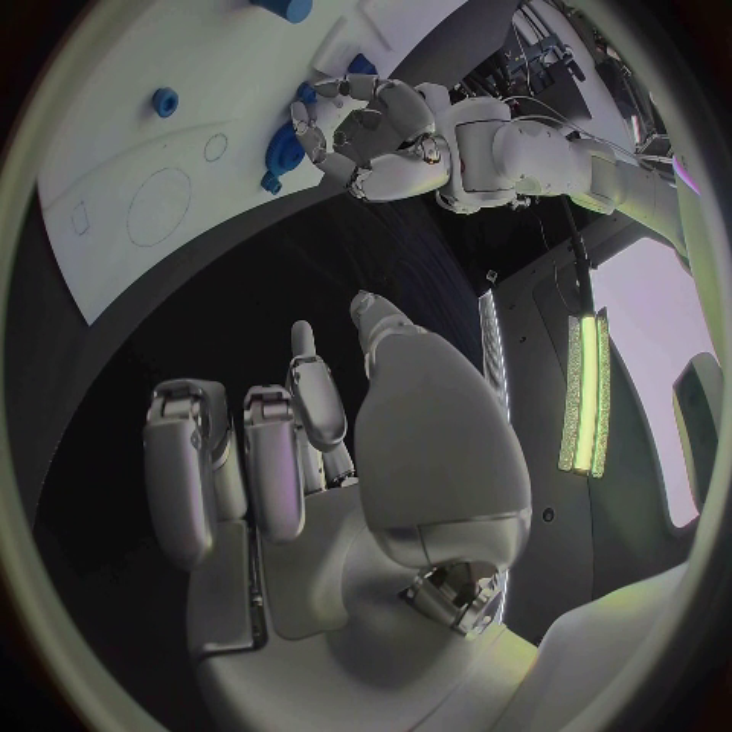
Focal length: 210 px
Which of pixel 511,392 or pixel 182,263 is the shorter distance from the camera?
pixel 182,263

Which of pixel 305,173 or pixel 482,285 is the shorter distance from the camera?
pixel 305,173

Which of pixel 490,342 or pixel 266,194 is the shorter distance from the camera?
pixel 266,194

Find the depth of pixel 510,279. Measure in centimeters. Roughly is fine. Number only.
251

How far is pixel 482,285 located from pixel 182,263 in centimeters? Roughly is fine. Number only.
342

